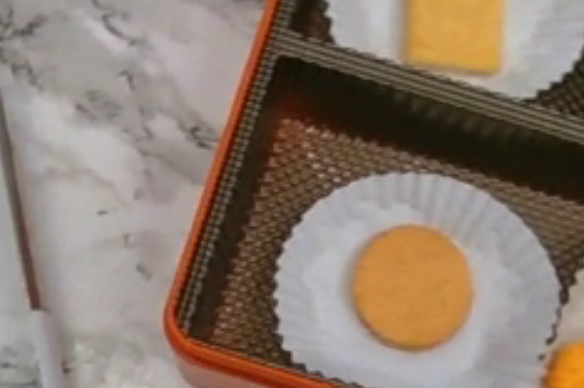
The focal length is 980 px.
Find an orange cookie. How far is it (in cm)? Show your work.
Location: (411, 284)
Endpoints: (410, 225), (410, 349)
Size in the image = 349 − 225 = 124 px
True size ≈ 4.3 cm
Depth = focal length × true size ÷ size in the image = 980 × 4.3 ÷ 124 = 34.0 cm
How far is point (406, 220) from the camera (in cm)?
33.9
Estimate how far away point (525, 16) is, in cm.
35.7
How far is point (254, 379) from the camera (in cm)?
27.9
